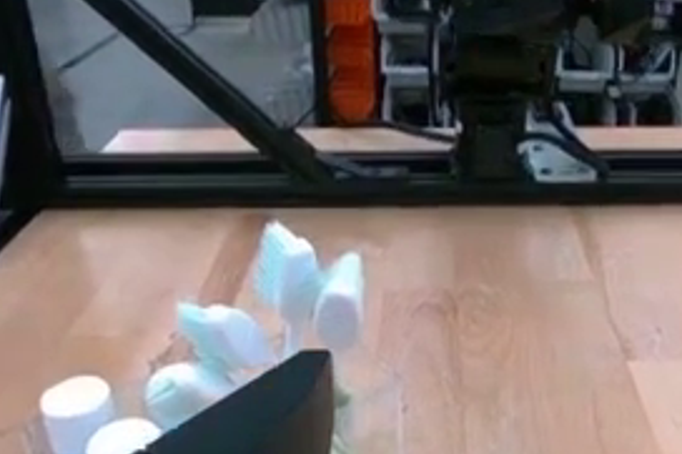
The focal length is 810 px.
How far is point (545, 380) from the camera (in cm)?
43.6
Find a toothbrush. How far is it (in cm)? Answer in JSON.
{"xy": [224, 334], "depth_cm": 20.9}
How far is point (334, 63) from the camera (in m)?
2.63
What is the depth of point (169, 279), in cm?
53.6
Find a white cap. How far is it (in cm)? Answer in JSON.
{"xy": [78, 405], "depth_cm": 26.6}
